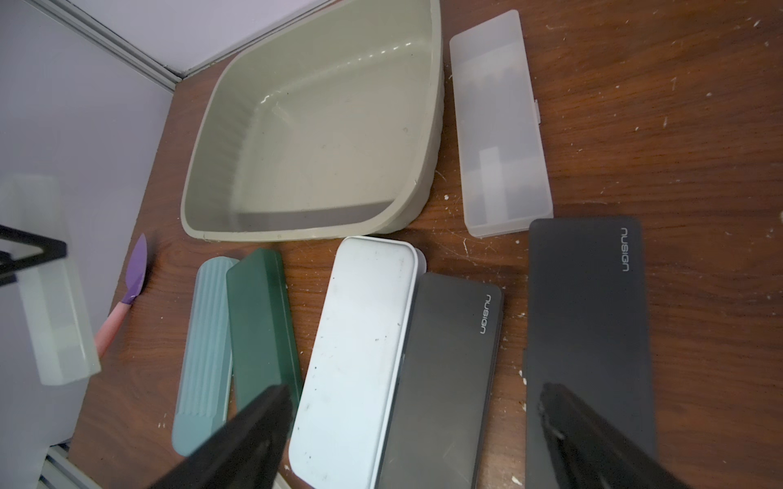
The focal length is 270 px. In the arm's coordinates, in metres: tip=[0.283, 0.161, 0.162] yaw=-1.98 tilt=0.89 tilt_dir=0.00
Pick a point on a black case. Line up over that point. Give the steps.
Black case: pixel (447, 369)
Spot straight below the gripper: (475, 374)
Error right in the picture ≈ -0.020 m
Error up in the picture ≈ 0.002 m
Picture right, in the arm's axes = (cos(yaw), sin(yaw)) = (cos(-1.98), sin(-1.98)) = (-0.398, -0.917)
Picture up, in the arm's axes = (-sin(yaw), cos(yaw)) = (0.917, -0.398)
Move = error right × picture right + error up × picture up = -0.020 × (-0.398, -0.917) + 0.002 × (0.917, -0.398) = (0.010, 0.018) m
Target = tip + move = (0.283, 0.161) + (0.010, 0.018) = (0.293, 0.179) m
Distance to move = √(0.010² + 0.018²) = 0.021 m
Lined up to begin with (within 0.02 m)? 0.021 ≥ 0.02, so no
